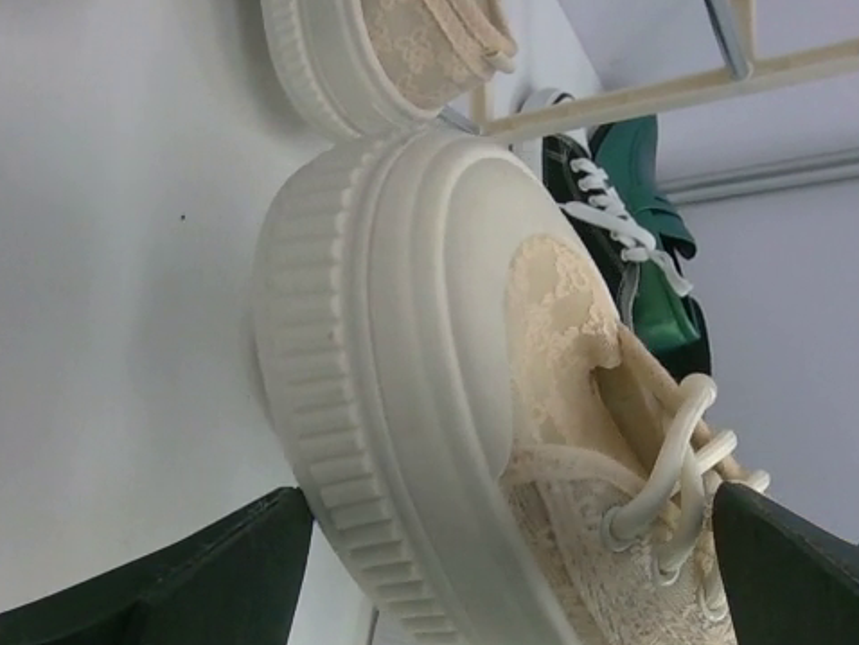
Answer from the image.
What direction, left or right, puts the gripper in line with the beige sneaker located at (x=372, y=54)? left
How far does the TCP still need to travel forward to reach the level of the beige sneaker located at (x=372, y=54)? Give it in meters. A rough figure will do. 0.20
